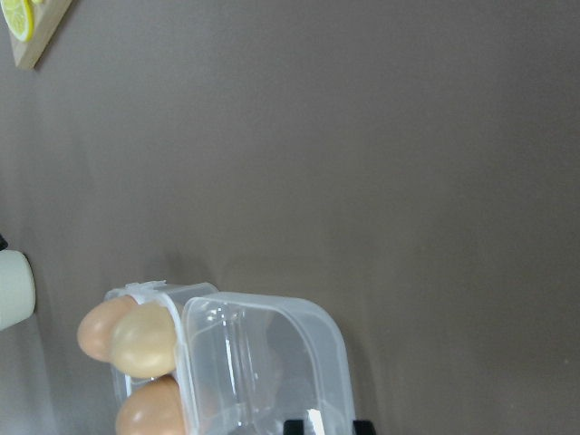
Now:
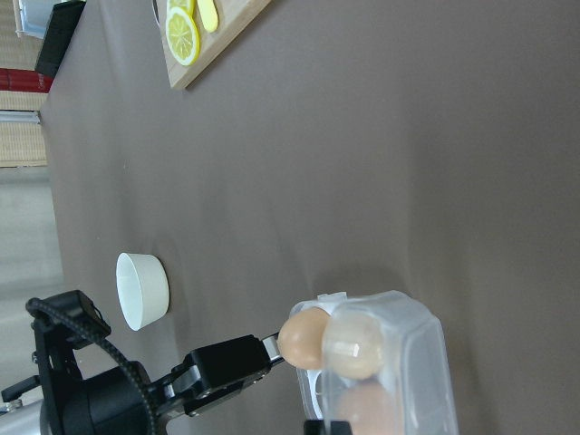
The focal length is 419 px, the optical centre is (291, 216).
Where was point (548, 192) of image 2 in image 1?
[300, 156]
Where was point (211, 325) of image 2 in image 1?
[69, 324]
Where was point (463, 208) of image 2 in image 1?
[242, 179]
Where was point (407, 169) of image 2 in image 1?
[200, 141]
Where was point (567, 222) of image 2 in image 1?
[315, 185]
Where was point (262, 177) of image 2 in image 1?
[96, 159]
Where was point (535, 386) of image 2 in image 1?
[301, 358]
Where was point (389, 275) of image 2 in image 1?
[194, 254]
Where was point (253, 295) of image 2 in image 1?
[98, 288]
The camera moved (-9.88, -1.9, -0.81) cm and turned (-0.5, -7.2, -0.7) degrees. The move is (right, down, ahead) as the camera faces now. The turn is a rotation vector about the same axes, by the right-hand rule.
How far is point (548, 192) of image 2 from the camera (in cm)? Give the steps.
Same point in image 1: (300, 156)
Lens distortion: small
Without the rotation = (300, 156) rotated by (0.5, 7.2, 0.7) degrees = (354, 152)
Parallax in x = 354 - 548 = -194 px
Pixels from centre = 354 - 291 = 63 px
Depth = (focal length × move right - pixels from centre × move ahead) / parallax = (419 × (-9.88) - 63 × (-0.81)) / (-194) = (-4139.72 - (-51.03)) / (-194) = -4088.69 / (-194) = 21.1 cm
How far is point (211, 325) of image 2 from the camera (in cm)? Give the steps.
Same point in image 1: (69, 324)
Lens distortion: small
Without the rotation = (69, 324) rotated by (0.5, 7.2, 0.7) degrees = (132, 312)
Parallax in x = 132 - 211 = -79 px
Pixels from centre = 132 - 291 = -159 px
Depth = (focal length × move right - pixels from centre × move ahead) / parallax = (419 × (-9.88) - (-159) × (-0.81)) / (-79) = (-4139.72 - 128.79) / (-79) = -4268.51 / (-79) = 54.0 cm
